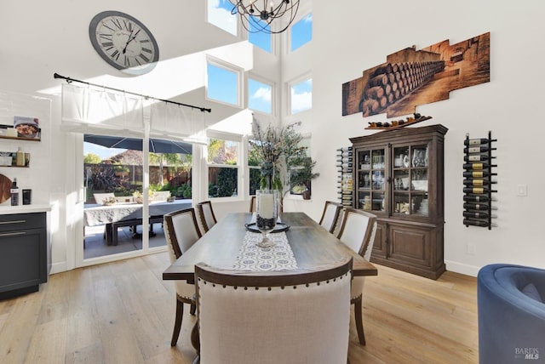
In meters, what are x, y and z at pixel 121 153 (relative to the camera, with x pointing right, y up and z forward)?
(-2.35, 0.44, 3.70)

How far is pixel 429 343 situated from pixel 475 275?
1.73 metres

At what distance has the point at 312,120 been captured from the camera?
5.00m

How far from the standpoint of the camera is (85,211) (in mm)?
3393

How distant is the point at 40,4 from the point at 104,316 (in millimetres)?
3819

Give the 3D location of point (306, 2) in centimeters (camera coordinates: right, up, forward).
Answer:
(78, 407, 541)

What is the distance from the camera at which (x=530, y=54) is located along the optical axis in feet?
8.48

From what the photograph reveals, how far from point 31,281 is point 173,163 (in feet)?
7.64

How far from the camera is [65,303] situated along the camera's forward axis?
7.66 ft

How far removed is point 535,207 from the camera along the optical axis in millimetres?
2566

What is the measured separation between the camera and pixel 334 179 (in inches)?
181

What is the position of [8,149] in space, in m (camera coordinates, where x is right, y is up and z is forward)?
(-3.03, 0.38, 2.74)

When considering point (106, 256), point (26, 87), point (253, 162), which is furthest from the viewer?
point (253, 162)

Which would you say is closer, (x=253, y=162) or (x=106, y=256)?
(x=106, y=256)

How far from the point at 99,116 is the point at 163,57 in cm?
152

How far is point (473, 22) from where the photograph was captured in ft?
9.65

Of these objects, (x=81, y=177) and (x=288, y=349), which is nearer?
(x=288, y=349)

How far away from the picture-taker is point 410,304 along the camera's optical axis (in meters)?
2.31

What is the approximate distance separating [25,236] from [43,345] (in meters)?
1.33

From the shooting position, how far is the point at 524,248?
2623 mm

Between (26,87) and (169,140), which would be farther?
(169,140)

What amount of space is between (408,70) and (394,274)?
2.89 meters

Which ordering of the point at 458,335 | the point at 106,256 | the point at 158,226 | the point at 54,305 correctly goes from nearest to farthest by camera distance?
the point at 458,335 → the point at 54,305 → the point at 106,256 → the point at 158,226
